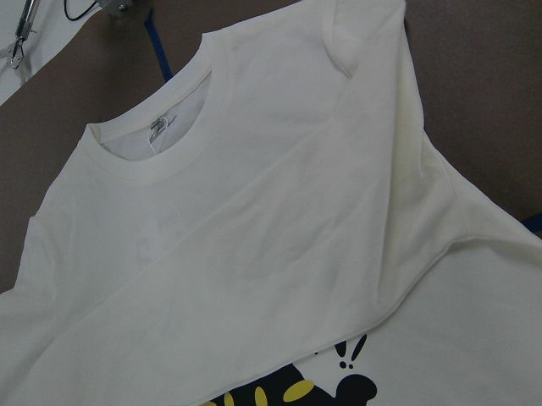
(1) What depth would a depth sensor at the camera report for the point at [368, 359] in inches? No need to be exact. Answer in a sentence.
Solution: The depth is 11 in.
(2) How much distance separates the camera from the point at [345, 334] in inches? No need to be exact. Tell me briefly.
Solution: About 11 in from the camera.
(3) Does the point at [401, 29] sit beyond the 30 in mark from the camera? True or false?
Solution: False
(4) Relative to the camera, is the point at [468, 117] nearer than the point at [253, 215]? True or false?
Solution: True
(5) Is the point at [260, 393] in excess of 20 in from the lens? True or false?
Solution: False
